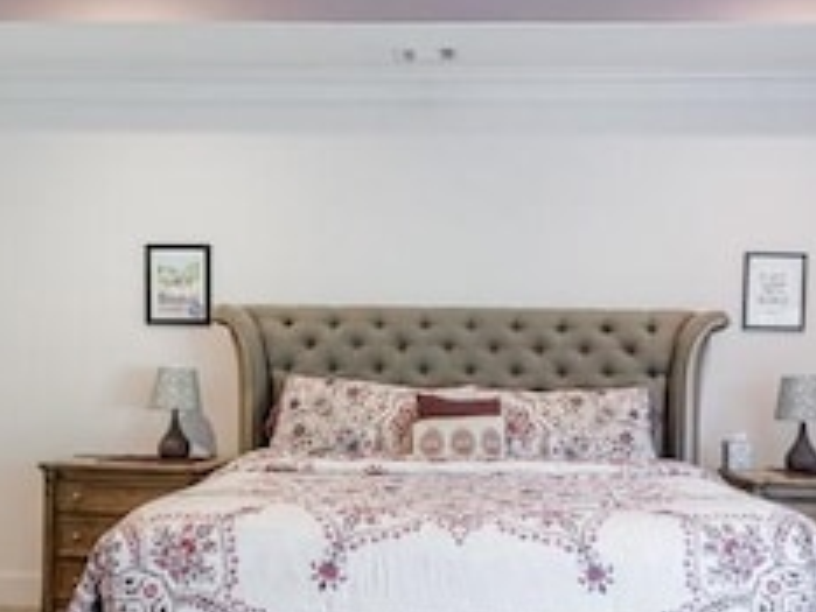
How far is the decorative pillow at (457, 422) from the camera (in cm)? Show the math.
Edges: (410, 426), (505, 426)
Actual size ~ 39.6 cm
Size in the image = 505 - 410 = 95 px
Focal length ~ 970 px
Depth = focal length * actual size / size in the image = 970 * 39.6 / 95 = 404.3 cm
